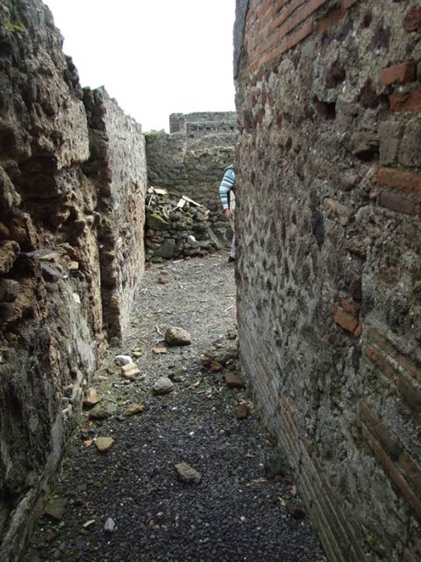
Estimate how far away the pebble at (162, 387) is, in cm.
407.4
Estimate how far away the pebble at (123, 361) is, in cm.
467.2
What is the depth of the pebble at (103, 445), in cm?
329.9
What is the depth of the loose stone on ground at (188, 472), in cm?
294.9
